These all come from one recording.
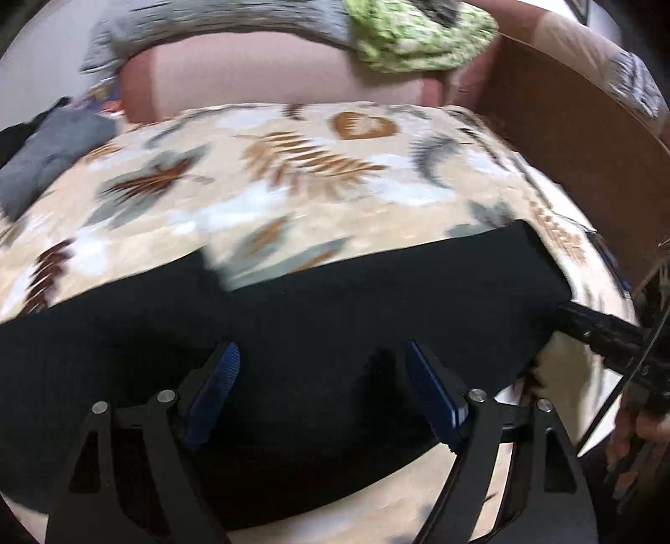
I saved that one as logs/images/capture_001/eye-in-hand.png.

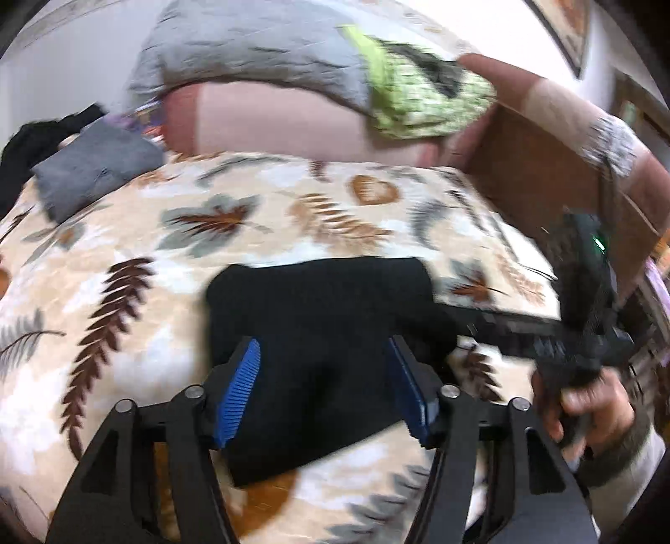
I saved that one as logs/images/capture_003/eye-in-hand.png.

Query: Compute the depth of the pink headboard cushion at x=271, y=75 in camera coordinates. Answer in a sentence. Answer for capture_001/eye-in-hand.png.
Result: The z-distance from the camera to the pink headboard cushion at x=271, y=75 is 41 cm.
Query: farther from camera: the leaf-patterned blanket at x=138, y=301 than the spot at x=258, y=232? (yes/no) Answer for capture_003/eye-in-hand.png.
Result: No
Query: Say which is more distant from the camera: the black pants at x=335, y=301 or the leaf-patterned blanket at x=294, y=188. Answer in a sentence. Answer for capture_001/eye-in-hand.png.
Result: Between the black pants at x=335, y=301 and the leaf-patterned blanket at x=294, y=188, the one lying at greater depth is the leaf-patterned blanket.
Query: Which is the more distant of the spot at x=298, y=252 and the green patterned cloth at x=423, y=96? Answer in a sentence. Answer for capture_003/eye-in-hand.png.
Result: Of the two, the spot at x=298, y=252 and the green patterned cloth at x=423, y=96, the farther is the green patterned cloth at x=423, y=96.
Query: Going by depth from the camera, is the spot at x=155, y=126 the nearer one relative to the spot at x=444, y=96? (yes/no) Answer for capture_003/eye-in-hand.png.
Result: Yes
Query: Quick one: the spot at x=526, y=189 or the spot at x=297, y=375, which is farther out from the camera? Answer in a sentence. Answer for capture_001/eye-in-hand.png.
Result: Between the spot at x=297, y=375 and the spot at x=526, y=189, the more distant from the lens is the spot at x=526, y=189.
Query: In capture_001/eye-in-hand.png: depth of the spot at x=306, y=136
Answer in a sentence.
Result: Relative to the camera, the spot at x=306, y=136 sits at a depth of 31 cm.
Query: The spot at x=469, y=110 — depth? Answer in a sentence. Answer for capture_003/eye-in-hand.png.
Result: The picture puts the spot at x=469, y=110 at a depth of 59 cm.
